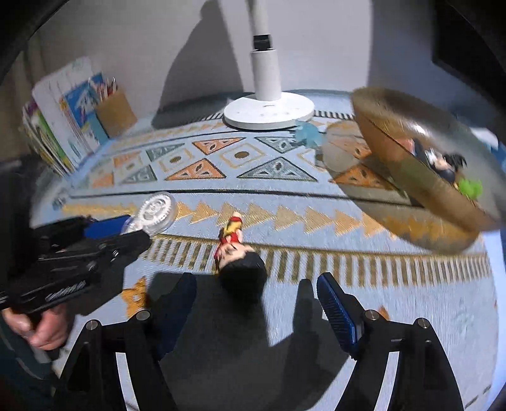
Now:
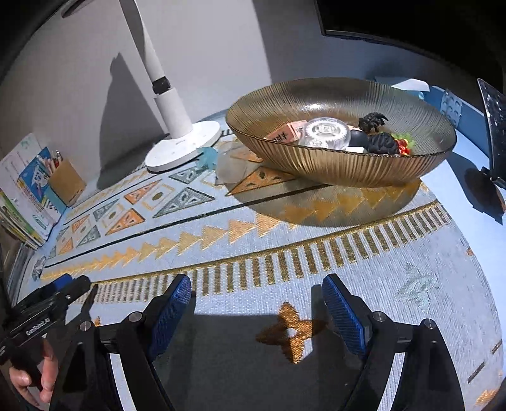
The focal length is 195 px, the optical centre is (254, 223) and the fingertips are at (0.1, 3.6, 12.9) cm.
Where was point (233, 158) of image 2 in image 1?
[333, 145]
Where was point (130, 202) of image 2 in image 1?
[202, 152]
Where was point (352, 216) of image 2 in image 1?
[435, 244]
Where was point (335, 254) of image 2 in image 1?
[421, 273]
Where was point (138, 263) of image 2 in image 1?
[217, 225]
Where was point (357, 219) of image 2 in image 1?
[438, 249]
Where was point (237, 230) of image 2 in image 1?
[343, 223]
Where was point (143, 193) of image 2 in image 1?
[221, 146]
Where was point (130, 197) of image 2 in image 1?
[201, 145]
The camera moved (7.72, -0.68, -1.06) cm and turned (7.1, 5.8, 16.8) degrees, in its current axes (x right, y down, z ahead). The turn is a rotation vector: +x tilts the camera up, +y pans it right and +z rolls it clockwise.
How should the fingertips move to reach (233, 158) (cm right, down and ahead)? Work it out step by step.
In image 1: (333, 145)
Lens distortion: too large to triangulate
Estimated depth ≈ 25.8 cm
Right of the camera ≈ -2.9 cm
Down from the camera ≈ -9.0 cm
From the fingertips = (right, down, depth) - fingertips = (-2.9, -9.0, 25.8) - (0.1, 3.6, 12.9) = (-3.0, -12.6, 12.9) cm
Between the fingers? no
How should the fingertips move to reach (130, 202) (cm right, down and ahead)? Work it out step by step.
In image 1: (202, 152)
Lens distortion: too large to triangulate
Estimated depth ≈ 26.2 cm
Right of the camera ≈ -19.6 cm
Down from the camera ≈ -3.3 cm
From the fingertips = (right, down, depth) - fingertips = (-19.6, -3.3, 26.2) - (0.1, 3.6, 12.9) = (-19.7, -6.9, 13.3) cm
Between the fingers? no
